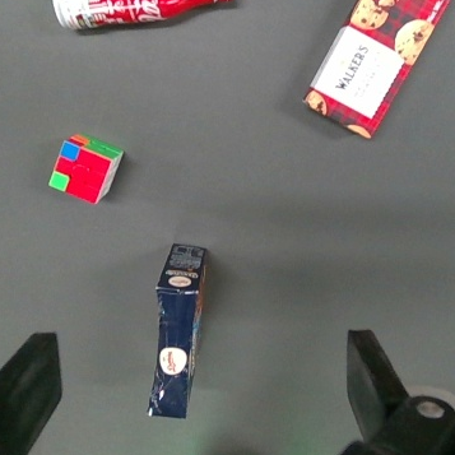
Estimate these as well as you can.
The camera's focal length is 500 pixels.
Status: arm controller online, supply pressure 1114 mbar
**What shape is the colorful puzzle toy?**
A cube

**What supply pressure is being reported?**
The supply pressure is reported as 1114 mbar.

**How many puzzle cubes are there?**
There is one puzzle cube.

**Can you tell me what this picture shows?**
A gray surface holds a colorful puzzle cube, a dark blue box, a red Walkers box and a red and white bottle-like container, with black gripper fingers at the bottom edge.

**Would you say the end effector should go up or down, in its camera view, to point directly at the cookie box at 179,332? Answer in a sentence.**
Shift down.

